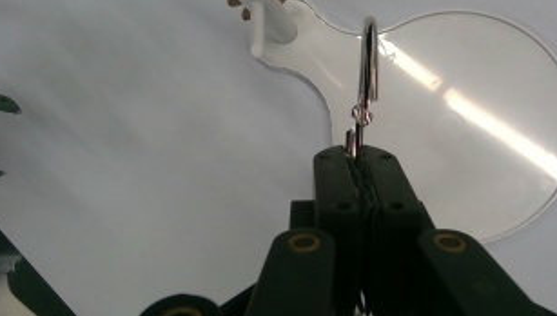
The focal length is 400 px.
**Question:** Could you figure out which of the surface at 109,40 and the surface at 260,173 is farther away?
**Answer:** the surface at 109,40

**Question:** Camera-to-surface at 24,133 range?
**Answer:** 401 mm

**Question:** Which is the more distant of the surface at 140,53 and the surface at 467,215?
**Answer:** the surface at 140,53

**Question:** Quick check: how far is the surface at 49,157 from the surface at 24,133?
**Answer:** 37 mm

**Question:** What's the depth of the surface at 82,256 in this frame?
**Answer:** 377 mm

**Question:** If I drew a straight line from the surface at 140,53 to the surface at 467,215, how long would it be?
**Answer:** 304 mm

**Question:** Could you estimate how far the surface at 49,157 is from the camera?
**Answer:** 391 mm

